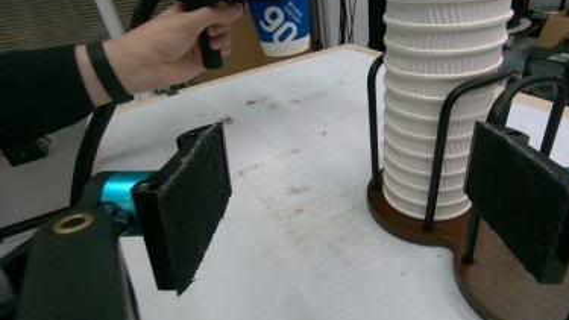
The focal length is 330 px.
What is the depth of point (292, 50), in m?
0.389
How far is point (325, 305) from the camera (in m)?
0.224
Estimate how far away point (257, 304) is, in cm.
23.0
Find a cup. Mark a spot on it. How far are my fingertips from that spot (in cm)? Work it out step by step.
Where the fingertips would meet: at (347, 179), depth ≈ 11.2 cm
Cup: at (279, 15), depth ≈ 35.9 cm
Ahead = object depth - fingertip depth = 35.9 - 11.2 = 24.7 cm
Right of the fingertips ≈ -5.4 cm
Down from the fingertips ≈ -16.4 cm
Straight-line distance = sqrt(ahead^2 + right^2 + down^2) = sqrt(24.7^2 + (-5.4)^2 + (-16.4)^2) = 30.1 cm
